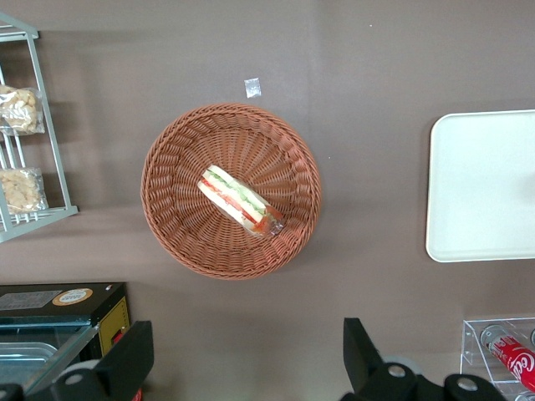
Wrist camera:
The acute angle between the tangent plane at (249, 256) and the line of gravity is 37°.
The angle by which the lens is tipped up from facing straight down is 11°.
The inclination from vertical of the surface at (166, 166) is 33°.
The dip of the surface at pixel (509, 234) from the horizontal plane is 0°.
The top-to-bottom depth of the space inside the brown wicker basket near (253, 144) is 47 mm.
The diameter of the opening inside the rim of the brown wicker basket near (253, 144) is 275 mm.
